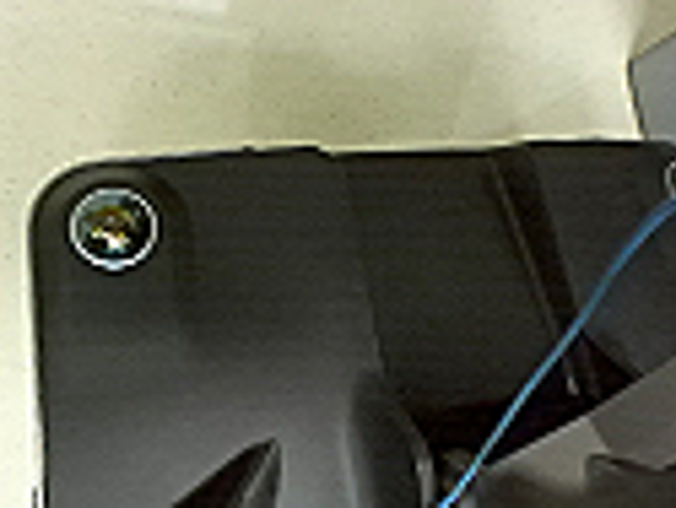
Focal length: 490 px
**Question:** In terms of distance from the camera, does the spot at pixel (224,181) exceed the spot at pixel (62,370)?
**Answer:** Yes

**Question:** How far away from the viewer does the spot at pixel (597,208) sit?
**Answer:** ~46.2 centimetres

**Question:** What's the distance to the spot at pixel (386,326) from the camera position?
**Answer:** ~39.9 centimetres

**Question:** What distance is the spot at pixel (159,483) from the camera at?
**Answer:** ~31.4 centimetres

**Question:** How much distance separates the camera from the spot at pixel (240,175)?
**Answer:** ~36.6 centimetres

**Question:** What distance is there between the spot at pixel (224,181) and the spot at pixel (386,326)?
**Answer:** ~17.0 centimetres

**Question:** How far into the scene is the spot at pixel (289,397), counting from the camera?
**Answer:** ~33.8 centimetres

